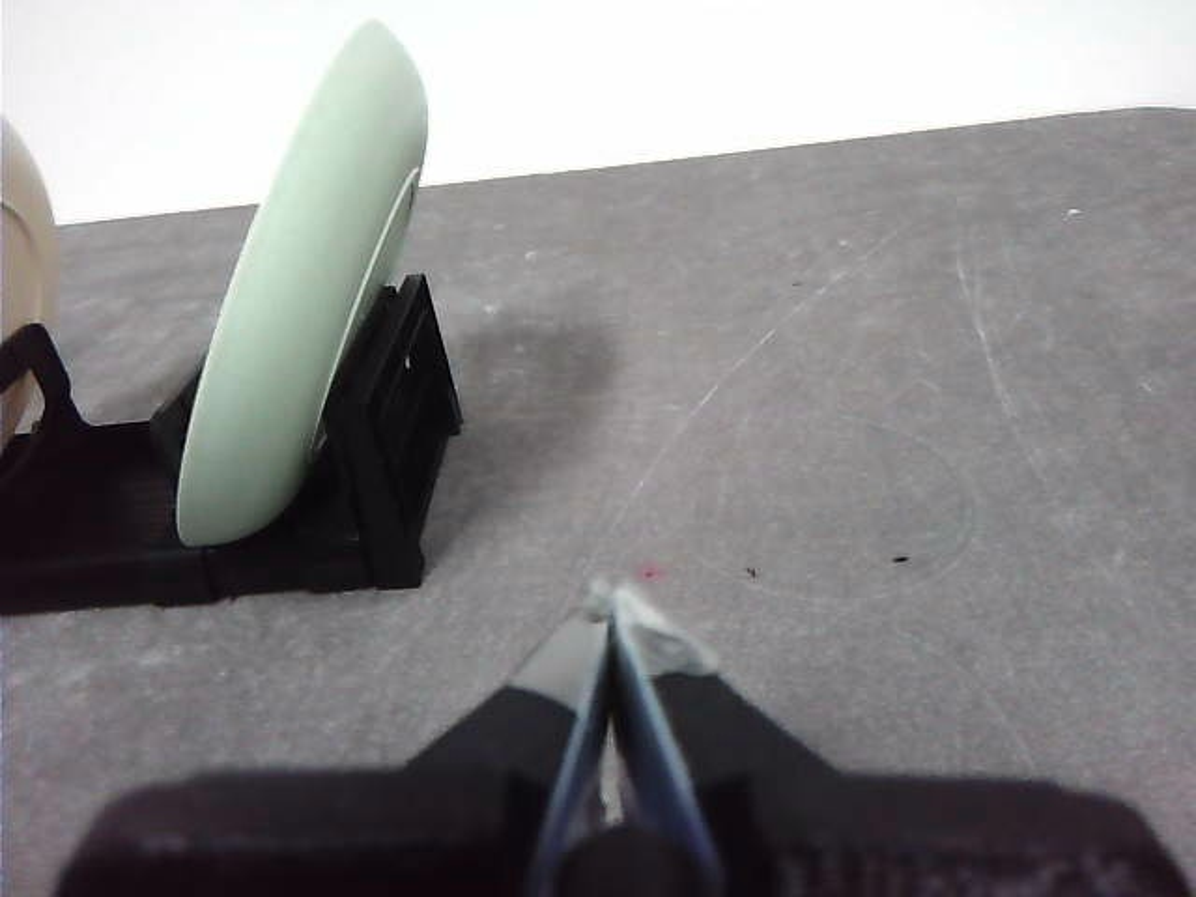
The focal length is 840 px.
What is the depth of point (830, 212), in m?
0.584
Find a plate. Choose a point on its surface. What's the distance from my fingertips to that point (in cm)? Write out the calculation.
Where the fingertips would meet: pixel (611, 608), depth ≈ 13.4 cm
Plate: pixel (329, 225), depth ≈ 23.4 cm
Ahead = object depth − fingertip depth = 23.4 − 13.4 = 10.0 cm
Right of the fingertips ≈ -7.8 cm
Down from the fingertips ≈ -8.7 cm
Distance = √(ahead² + right² + down²) = √(10.0² + (-7.8)² + (-8.7)²) = 15.4 cm
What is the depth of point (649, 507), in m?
0.339
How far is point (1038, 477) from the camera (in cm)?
32.6
